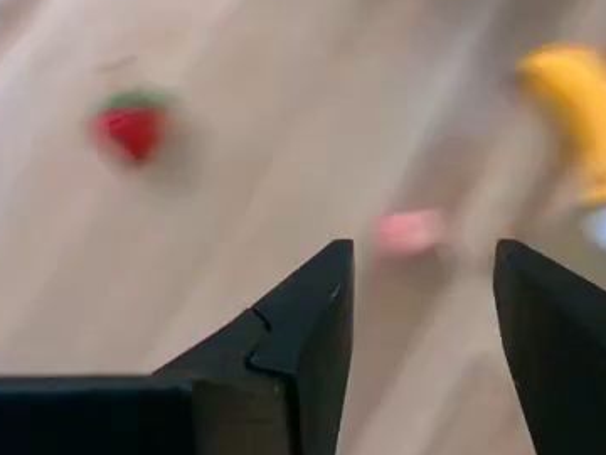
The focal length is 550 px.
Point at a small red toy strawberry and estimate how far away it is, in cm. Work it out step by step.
Pixel: (132, 118)
Opposite edges: (107, 103), (163, 140)
Span in the image = √((163 − 107)² + (140 − 103)²) = 67 px
Real span ≈ 3.3 cm
Distance from the camera = focal length × real span ÷ span in the image = 550 × 3.3 ÷ 67 = 27.1 cm
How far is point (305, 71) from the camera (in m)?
0.32
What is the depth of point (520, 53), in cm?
33.2
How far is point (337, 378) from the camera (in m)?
0.09
